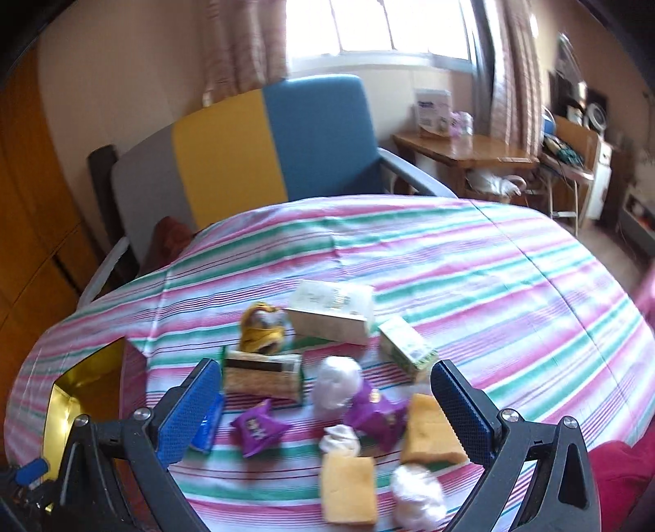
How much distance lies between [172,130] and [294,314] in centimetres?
94.1

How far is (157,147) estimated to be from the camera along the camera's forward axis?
28.34 inches

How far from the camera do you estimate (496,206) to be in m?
0.470

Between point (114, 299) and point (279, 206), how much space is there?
467 mm

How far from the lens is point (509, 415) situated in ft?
0.197

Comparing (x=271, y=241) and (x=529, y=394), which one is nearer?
(x=529, y=394)

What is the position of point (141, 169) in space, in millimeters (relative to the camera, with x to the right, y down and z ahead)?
(-753, -477, 743)

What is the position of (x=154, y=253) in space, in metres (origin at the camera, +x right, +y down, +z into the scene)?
(-0.726, -0.136, 0.880)

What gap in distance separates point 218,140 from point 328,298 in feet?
2.663

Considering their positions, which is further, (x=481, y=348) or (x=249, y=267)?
(x=249, y=267)

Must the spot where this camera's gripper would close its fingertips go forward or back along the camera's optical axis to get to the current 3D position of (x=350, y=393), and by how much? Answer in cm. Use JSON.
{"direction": "forward", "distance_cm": 7.6}

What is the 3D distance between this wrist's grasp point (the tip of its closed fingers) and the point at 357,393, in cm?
10.9

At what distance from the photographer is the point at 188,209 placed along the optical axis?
852 mm

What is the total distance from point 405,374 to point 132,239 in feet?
3.854

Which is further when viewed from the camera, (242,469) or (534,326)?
(534,326)

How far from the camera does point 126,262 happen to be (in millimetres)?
892

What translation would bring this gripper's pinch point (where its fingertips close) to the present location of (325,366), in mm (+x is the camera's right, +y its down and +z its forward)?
(-2, 34, 82)

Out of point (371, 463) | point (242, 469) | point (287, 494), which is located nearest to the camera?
point (371, 463)

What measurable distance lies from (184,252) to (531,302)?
2.185ft

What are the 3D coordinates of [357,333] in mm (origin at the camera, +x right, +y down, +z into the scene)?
(35, 54, 281)

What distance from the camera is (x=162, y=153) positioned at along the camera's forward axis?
0.732 meters

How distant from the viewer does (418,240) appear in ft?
1.372

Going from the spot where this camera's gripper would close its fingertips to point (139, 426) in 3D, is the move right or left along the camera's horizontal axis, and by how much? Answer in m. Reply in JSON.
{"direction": "left", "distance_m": 0.060}

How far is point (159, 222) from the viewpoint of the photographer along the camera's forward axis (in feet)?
2.788

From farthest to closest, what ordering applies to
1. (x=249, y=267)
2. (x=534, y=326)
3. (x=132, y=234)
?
(x=132, y=234) → (x=249, y=267) → (x=534, y=326)

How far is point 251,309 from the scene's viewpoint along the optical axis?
29.6 cm

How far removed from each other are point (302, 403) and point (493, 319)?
26.1 centimetres
